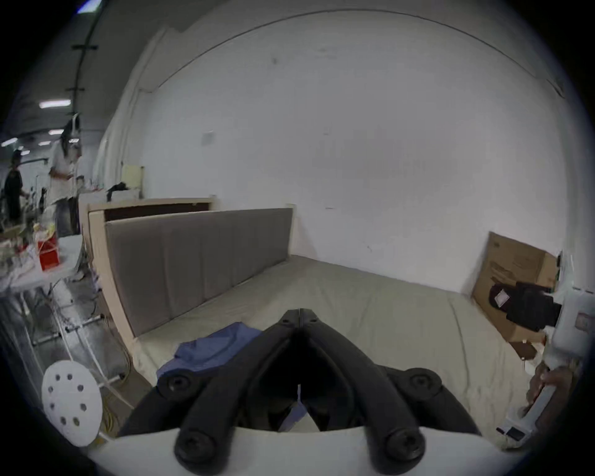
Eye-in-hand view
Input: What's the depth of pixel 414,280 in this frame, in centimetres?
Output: Roughly 105.5 centimetres.
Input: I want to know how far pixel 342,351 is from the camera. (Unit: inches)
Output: 2.6 inches, roughly.
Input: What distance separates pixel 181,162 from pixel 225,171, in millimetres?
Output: Somewhere around 893 millimetres.
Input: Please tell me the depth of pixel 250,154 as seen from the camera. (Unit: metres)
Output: Around 1.389 metres.
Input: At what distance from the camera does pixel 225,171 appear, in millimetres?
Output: I'd estimate 1519 millimetres.
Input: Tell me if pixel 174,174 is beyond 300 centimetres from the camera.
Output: no
